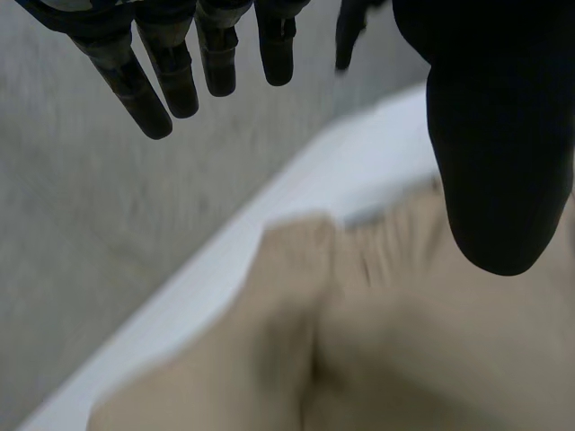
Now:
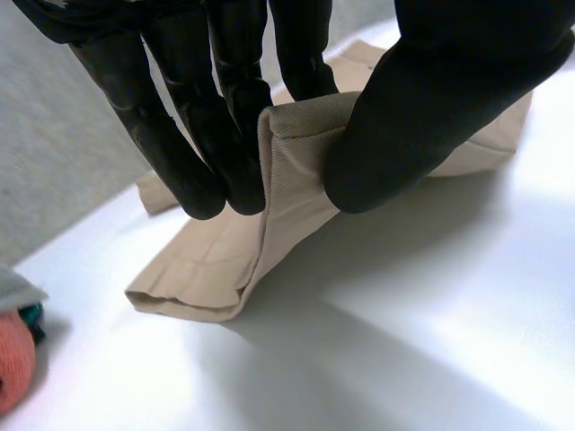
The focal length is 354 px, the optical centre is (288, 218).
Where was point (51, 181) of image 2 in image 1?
[44, 334]
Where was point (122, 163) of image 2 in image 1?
[115, 298]
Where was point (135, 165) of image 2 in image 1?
[128, 297]
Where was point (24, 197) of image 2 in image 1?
[16, 356]
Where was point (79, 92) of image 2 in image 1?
[67, 239]
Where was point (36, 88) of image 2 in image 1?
[24, 246]
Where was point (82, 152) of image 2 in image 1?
[74, 297]
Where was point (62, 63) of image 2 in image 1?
[49, 217]
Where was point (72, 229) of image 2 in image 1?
[68, 380]
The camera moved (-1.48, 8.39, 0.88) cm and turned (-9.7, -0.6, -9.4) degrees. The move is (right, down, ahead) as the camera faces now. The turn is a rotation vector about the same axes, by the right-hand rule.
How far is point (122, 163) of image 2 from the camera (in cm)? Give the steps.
Match in image 1: (115, 298)
Lens distortion: small
Corrected for the turn = (115, 298) rotated by (9.7, 0.6, 9.4) degrees = (117, 209)
Shift in y = 209 - 163 = 46 px
Pixels from centre = 209 - 218 = -9 px
Depth = (focal length * move down - pixels from centre * move ahead) / shift = (354 * 8.39 - (-9) * 0.88) / 46 = (2970.06 - (-7.92)) / 46 = 2977.98 / 46 = 64.7 cm
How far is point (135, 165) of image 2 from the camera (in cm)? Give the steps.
Match in image 1: (128, 297)
Lens distortion: small
Corrected for the turn = (128, 297) rotated by (9.7, 0.6, 9.4) degrees = (129, 210)
Shift in y = 210 - 165 = 45 px
Pixels from centre = 210 - 218 = -8 px
Depth = (focal length * move down - pixels from centre * move ahead) / shift = (354 * 8.39 - (-8) * 0.88) / 45 = (2970.06 - (-7.04)) / 45 = 2977.1 / 45 = 66.2 cm
